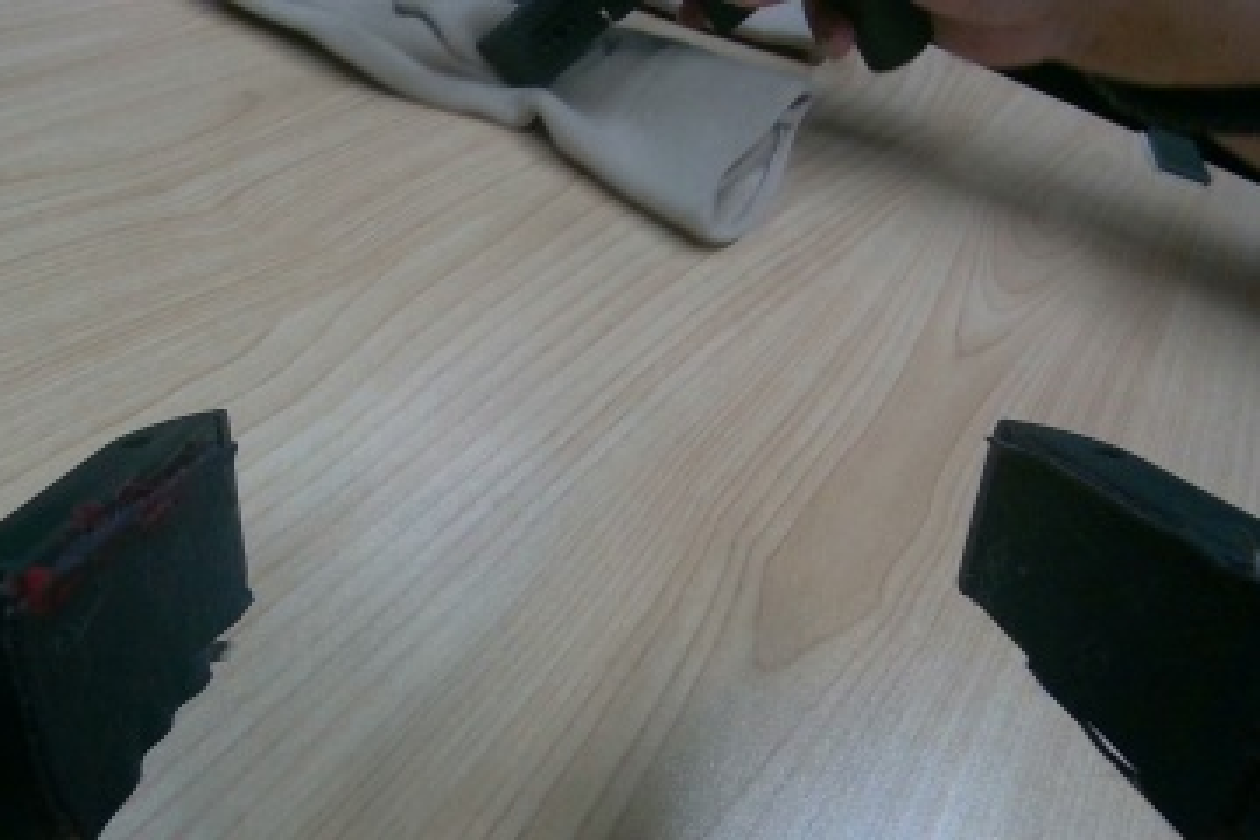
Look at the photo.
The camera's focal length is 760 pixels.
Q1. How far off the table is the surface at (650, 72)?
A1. 2.1 cm

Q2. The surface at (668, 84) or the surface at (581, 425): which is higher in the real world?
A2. the surface at (668, 84)

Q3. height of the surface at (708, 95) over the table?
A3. 2.2 cm

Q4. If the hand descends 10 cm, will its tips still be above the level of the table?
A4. no

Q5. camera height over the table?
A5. 12.9 cm

